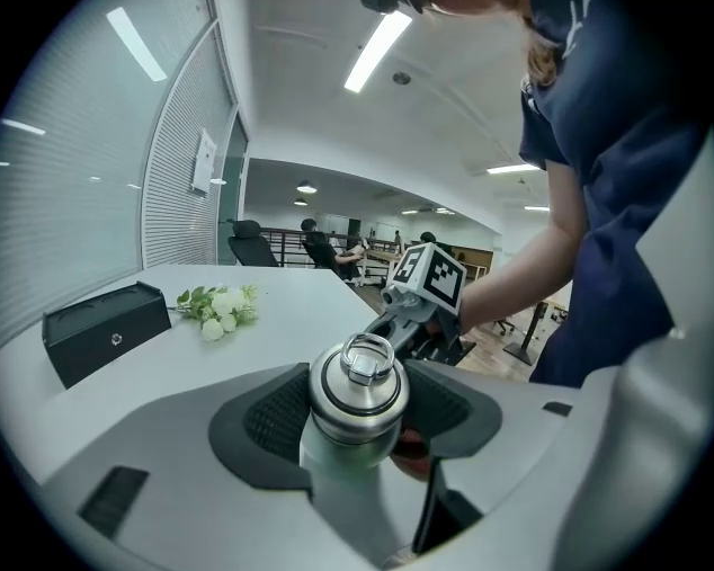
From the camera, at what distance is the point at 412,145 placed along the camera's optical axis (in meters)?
2.843

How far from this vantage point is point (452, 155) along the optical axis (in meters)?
3.120

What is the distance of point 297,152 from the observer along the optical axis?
2312 millimetres

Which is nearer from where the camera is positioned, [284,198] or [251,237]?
[251,237]

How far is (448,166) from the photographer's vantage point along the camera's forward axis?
10.661 feet

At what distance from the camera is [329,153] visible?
2500 mm

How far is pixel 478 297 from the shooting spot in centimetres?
19.7

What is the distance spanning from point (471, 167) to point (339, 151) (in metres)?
3.367

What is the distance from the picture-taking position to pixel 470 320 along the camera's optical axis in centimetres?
20.2

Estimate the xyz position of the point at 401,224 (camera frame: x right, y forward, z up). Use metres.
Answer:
(1.317, 4.770, 1.799)

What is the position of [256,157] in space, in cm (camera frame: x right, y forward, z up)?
(-162.2, 209.1, 206.3)

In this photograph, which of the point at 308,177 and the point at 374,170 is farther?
the point at 308,177

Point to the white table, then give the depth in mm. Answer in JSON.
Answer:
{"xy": [268, 317], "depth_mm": 371}

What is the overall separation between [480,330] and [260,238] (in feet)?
9.633

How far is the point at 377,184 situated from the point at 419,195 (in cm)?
102.9

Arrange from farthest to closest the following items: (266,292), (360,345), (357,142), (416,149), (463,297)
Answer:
1. (416,149)
2. (357,142)
3. (266,292)
4. (463,297)
5. (360,345)

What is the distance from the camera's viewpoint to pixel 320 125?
2214 millimetres

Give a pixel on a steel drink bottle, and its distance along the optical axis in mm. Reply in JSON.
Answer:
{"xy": [353, 413], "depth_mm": 66}

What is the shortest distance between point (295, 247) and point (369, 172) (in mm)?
2053
